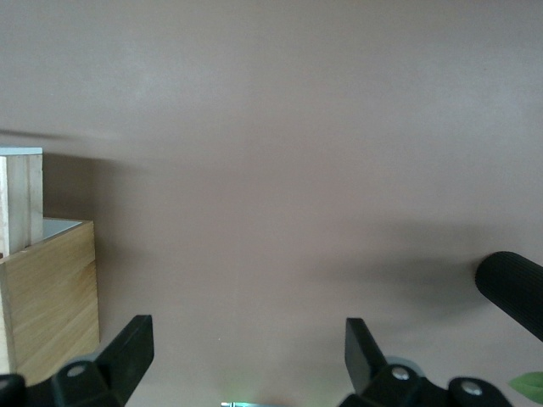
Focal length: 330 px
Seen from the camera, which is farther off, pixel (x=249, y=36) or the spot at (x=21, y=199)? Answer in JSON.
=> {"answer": "pixel (x=249, y=36)"}
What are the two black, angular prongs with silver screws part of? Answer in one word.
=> Gripper
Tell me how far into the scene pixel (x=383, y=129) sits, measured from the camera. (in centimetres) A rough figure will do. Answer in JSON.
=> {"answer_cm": 55}
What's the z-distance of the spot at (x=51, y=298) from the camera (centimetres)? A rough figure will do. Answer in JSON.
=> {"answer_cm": 49}
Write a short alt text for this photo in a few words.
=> Robot's view of a plain greyish surface
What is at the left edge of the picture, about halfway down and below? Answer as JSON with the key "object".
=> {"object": "stepped wooden structure"}
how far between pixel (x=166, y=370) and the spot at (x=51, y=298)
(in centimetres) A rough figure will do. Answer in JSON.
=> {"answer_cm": 28}
